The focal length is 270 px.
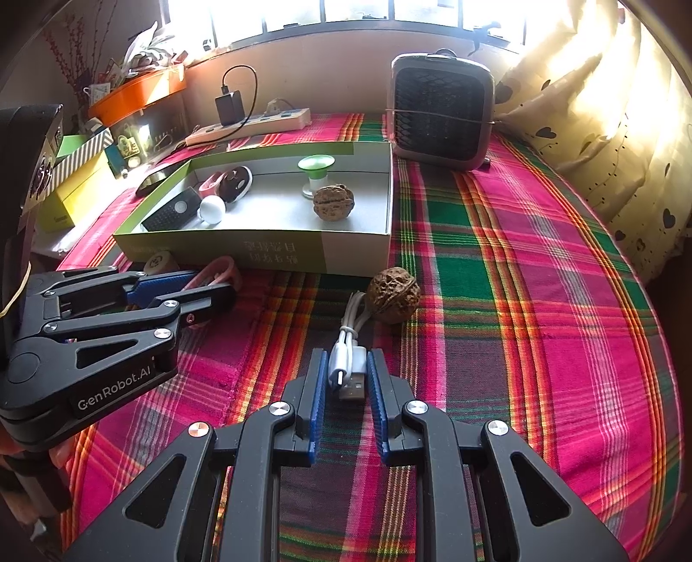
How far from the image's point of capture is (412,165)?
26.7cm

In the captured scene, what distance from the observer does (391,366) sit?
128 mm

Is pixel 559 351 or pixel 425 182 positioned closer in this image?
pixel 559 351

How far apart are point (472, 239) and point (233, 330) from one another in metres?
0.178

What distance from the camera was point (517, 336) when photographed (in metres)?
0.131

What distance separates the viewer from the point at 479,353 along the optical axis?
5.01 inches

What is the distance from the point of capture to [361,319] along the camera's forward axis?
0.141 meters

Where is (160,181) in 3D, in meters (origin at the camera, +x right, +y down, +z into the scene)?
(-0.266, -0.157, 0.297)

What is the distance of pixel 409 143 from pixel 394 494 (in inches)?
11.87

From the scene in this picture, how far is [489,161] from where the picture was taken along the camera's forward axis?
0.274 metres

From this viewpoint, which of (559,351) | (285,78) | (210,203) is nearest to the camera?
(559,351)

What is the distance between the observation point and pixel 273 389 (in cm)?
12.3

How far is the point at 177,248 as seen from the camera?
167 millimetres

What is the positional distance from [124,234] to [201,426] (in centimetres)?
19.4

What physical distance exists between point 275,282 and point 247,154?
175 millimetres

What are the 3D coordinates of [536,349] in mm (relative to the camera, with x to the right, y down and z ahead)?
(113, 35, 124)

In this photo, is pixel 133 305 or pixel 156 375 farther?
pixel 133 305

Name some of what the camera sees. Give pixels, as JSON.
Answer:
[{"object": "coiled white USB cable", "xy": [346, 363]}]
